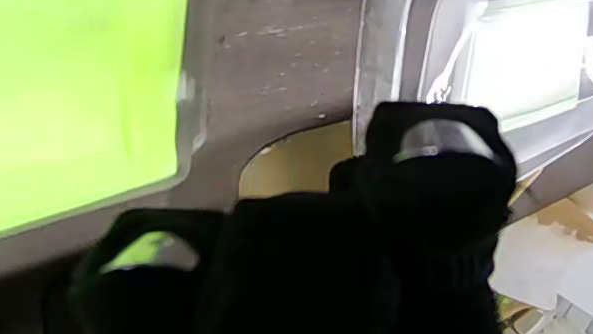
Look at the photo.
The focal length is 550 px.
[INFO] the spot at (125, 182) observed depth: 19 cm
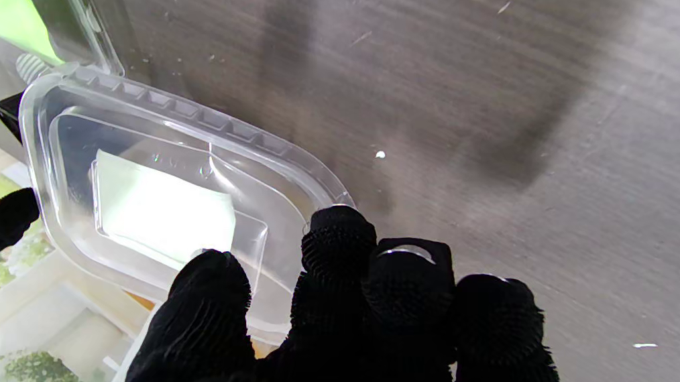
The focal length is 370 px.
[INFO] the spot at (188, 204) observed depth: 17 cm
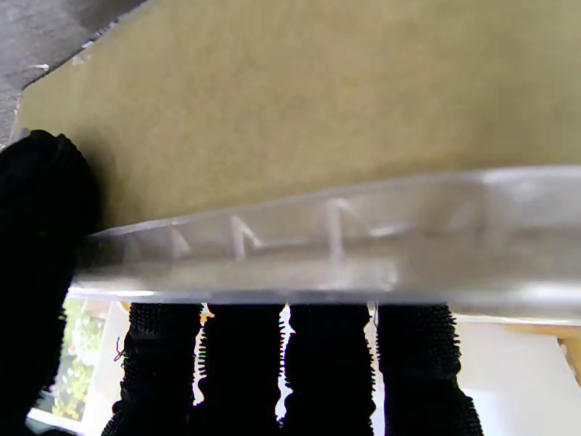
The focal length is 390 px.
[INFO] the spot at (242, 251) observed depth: 6 cm
